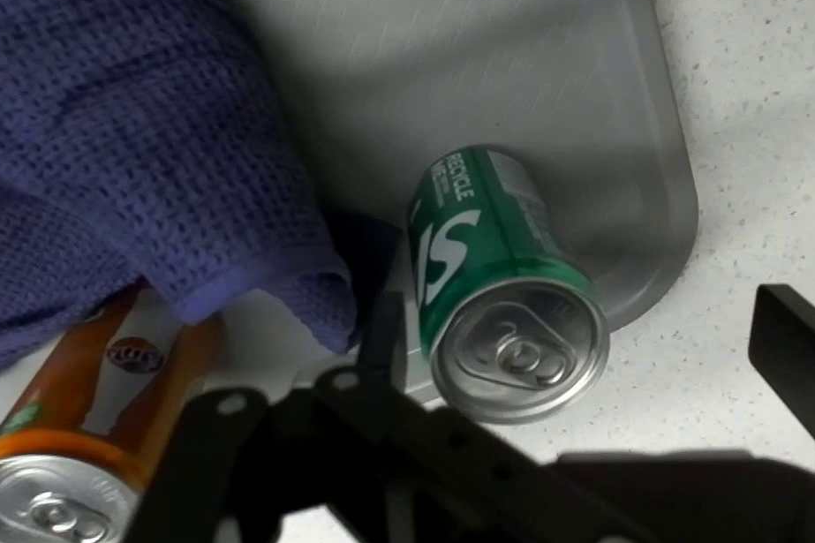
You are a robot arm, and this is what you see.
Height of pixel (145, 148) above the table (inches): 3.3
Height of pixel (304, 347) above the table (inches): 0.0
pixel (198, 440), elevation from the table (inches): 7.1
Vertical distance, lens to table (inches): 10.0
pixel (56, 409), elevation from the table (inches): 3.4
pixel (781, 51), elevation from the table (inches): 0.0
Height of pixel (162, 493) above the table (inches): 7.5
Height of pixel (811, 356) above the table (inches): 6.2
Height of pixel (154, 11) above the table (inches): 1.8
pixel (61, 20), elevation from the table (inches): 2.2
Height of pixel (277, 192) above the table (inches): 3.2
